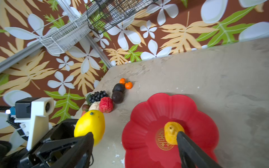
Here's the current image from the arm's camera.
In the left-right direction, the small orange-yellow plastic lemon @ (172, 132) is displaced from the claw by 10 cm right.
